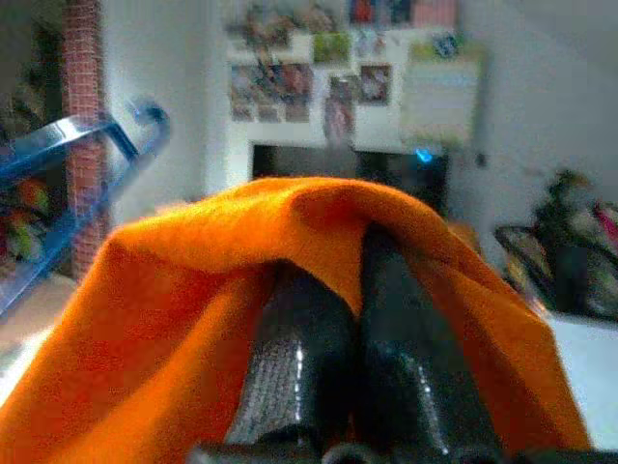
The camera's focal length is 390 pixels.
Would you say point <363, 303> or point <514, 362> is farther from the camera?
Point <514, 362>
What depth does the camera see point <118, 259> at?
About 9.4 cm
How far away does point <210, 217> sit from the point where this was shot?
About 7.6 cm
Say the depth of point <253, 304>.
About 8.1 cm
Estimate how far from the lens point <400, 267> is.
About 6.9 cm
Checking: how far is point <526, 387> from my camera right now?
About 8.1 cm
